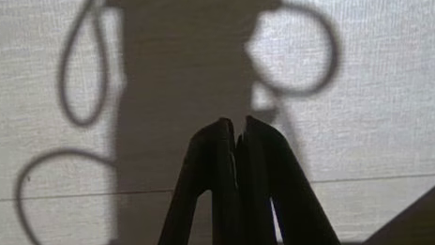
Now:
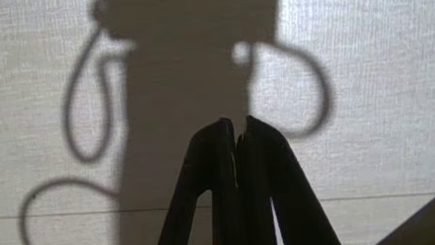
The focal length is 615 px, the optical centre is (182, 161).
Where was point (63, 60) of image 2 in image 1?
[56, 37]
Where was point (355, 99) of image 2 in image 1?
[364, 77]
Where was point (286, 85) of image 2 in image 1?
[292, 60]
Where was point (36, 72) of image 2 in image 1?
[27, 50]
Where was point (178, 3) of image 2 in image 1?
out of view
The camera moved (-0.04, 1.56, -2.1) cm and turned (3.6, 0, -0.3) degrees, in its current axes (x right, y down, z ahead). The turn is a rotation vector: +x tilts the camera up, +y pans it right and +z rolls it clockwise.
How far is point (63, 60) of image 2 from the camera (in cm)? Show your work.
In image 1: (56, 37)
Lens distortion: small
Without the rotation = (56, 37) rotated by (-3.6, 0, 0.3) degrees = (58, 76)
Disparity in y = 76 − 60 = 16 px
Pixels from centre = 76 − 161 = -85 px
Depth = (focal length × move down − pixels from centre × move ahead) ÷ disparity = (615 × 1.56 − (-85) × (-2.1)) ÷ 16 = (959.4 − 178.5) ÷ 16 = 780.9 ÷ 16 = 48.8 cm
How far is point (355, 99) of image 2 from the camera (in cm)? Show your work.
In image 1: (364, 77)
Lens distortion: small
Without the rotation = (364, 77) rotated by (-3.6, 0, 0.3) degrees = (363, 117)
Disparity in y = 117 − 99 = 18 px
Pixels from centre = 117 − 161 = -44 px
Depth = (focal length × move down − pixels from centre × move ahead) ÷ disparity = (615 × 1.56 − (-44) × (-2.1)) ÷ 18 = (959.4 − 92.4) ÷ 18 = 867 ÷ 18 = 48.2 cm
